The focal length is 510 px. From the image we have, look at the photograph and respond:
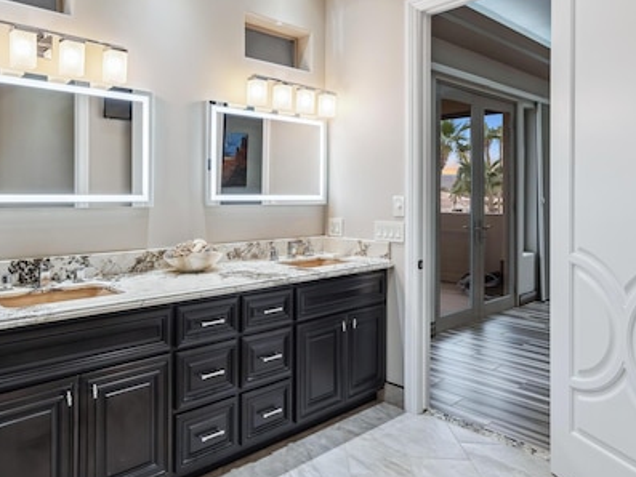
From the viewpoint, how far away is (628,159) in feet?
6.93

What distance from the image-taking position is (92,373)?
1.88m

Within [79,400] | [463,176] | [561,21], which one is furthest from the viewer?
[463,176]

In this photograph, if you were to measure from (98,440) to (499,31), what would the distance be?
14.3 ft

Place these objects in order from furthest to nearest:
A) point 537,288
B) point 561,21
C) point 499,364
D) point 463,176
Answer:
point 537,288 → point 463,176 → point 499,364 → point 561,21

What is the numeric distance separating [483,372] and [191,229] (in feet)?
7.99

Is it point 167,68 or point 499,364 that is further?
point 499,364

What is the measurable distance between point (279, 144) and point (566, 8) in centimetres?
170

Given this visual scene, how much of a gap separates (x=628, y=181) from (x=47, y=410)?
2345mm

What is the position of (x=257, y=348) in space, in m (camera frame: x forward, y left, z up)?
(2.49, 0.31, -0.53)

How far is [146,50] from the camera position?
255 centimetres

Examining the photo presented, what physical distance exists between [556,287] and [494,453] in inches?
36.4

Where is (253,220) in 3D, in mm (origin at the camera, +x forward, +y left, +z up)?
(3200, 418, 121)

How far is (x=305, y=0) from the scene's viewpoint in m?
3.39

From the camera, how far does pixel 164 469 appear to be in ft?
7.01

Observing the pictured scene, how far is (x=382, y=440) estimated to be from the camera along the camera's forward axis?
9.25 ft

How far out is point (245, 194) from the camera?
3102 millimetres

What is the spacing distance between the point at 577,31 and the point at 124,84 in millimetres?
2113

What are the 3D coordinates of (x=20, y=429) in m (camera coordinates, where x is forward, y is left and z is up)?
(1.69, 1.03, -0.66)

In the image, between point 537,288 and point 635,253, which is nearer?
point 635,253

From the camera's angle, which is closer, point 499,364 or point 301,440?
point 301,440

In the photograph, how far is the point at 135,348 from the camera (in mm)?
2003

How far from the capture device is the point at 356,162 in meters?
3.40
